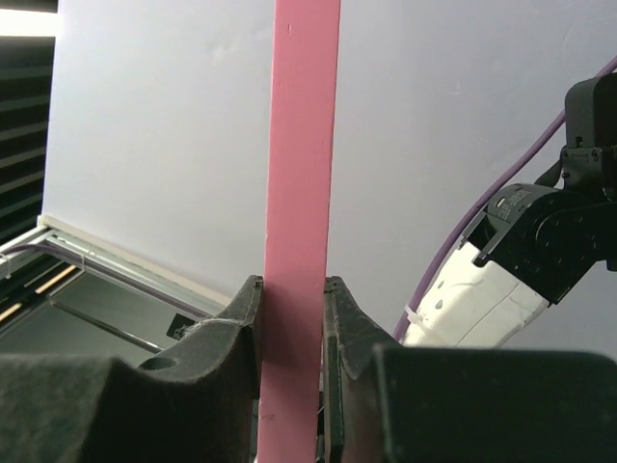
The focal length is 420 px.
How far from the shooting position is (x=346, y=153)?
556 mm

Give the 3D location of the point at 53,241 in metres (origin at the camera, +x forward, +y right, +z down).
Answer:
(0.692, -0.419, 0.017)

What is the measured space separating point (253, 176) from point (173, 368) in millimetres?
551

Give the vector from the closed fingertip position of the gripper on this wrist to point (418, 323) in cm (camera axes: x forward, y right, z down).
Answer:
(14.3, 8.2, 4.6)

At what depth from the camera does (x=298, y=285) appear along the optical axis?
13.3cm

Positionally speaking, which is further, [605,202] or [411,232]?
[411,232]

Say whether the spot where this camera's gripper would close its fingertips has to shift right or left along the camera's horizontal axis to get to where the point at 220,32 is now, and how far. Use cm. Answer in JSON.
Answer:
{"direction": "left", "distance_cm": 10.9}

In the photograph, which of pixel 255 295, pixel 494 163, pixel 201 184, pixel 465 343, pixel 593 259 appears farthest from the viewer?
pixel 201 184

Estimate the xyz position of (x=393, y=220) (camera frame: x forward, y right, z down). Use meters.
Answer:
(0.578, 0.118, -0.015)

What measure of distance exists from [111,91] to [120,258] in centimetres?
27.4

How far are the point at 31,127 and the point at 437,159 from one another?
2.473m

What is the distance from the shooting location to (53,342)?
10.534 feet

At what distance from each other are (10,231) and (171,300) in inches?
90.86

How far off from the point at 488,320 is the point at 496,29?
0.356 metres

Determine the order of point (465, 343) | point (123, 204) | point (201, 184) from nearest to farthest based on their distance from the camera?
point (465, 343) < point (201, 184) < point (123, 204)

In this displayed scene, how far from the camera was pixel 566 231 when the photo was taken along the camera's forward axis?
9.69 inches

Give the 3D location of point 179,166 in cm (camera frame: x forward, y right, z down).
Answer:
(62.7, -19.1, -9.7)

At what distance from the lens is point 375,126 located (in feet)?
1.750

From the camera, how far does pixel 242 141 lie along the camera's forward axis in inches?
23.25

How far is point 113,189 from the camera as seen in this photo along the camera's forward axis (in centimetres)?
67.0

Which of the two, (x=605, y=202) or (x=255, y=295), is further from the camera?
(x=605, y=202)

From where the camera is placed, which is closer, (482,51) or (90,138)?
(482,51)

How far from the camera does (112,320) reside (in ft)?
11.079

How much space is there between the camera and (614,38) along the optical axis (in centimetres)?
43.9

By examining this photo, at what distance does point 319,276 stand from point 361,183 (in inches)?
17.57

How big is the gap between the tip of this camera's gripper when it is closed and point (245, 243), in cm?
51.4

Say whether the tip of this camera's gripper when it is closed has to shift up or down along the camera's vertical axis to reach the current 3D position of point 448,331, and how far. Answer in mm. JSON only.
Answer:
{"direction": "down", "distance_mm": 48}
